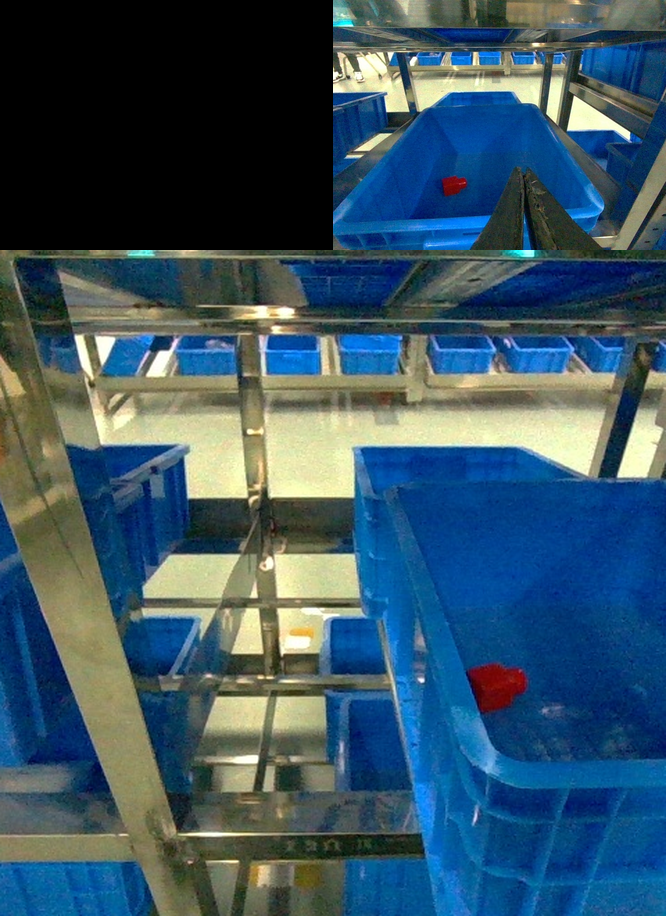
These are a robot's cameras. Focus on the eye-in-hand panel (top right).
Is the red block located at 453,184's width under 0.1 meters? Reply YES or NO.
YES

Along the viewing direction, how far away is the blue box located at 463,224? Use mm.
228 millimeters or so.

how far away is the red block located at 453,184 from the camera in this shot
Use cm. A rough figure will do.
I'd say 51 centimeters.

